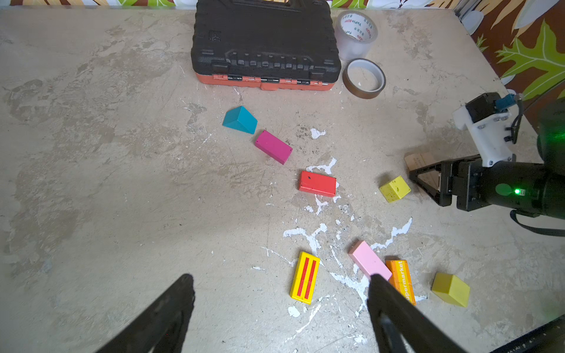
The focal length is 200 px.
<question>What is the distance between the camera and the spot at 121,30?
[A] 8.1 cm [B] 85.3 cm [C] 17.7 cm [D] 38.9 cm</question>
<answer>[D] 38.9 cm</answer>
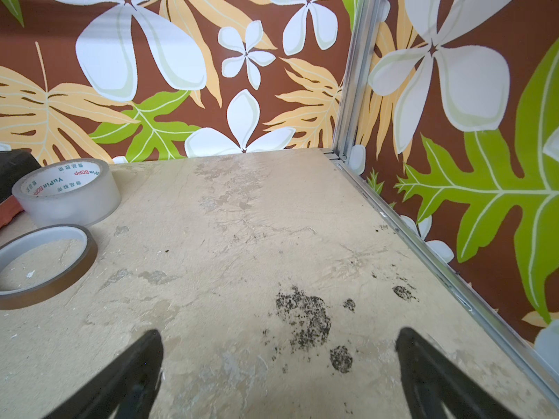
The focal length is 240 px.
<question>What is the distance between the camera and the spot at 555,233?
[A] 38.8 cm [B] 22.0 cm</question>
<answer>[B] 22.0 cm</answer>
